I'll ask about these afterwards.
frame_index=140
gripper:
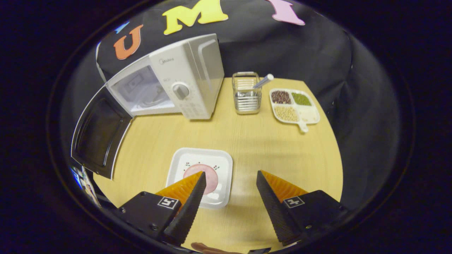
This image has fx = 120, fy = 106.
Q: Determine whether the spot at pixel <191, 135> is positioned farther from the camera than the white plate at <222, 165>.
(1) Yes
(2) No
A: 1
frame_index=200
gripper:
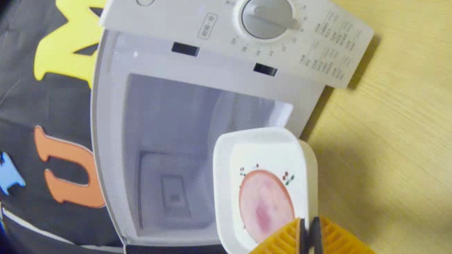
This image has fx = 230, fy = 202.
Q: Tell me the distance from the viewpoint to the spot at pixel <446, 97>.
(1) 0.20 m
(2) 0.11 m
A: 2
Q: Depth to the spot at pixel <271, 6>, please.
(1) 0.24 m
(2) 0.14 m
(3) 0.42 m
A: 2
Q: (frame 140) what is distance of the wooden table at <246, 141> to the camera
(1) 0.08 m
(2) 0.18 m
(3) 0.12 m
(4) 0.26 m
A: 4
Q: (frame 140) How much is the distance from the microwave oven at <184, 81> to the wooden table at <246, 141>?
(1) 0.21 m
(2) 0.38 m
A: 1
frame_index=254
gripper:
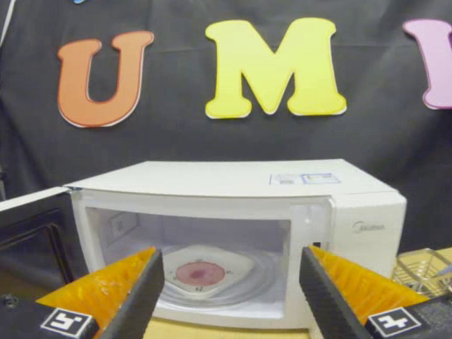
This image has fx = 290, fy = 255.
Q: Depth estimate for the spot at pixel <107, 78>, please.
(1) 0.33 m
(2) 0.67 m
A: 2
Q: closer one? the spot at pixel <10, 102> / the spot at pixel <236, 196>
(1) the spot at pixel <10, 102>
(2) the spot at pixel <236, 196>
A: 2
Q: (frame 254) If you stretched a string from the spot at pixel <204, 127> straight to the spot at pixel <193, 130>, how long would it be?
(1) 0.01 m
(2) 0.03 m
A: 2
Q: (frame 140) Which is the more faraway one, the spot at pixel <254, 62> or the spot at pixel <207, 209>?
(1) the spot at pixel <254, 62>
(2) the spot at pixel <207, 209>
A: 1
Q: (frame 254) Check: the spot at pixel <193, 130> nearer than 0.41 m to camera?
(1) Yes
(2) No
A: 2
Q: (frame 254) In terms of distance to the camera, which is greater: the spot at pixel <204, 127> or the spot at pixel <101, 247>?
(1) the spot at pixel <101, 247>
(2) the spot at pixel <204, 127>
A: 2
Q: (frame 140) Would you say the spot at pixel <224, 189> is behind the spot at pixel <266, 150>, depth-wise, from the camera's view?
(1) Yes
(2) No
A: 2
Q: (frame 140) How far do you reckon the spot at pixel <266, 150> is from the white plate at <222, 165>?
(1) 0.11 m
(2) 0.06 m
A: 1
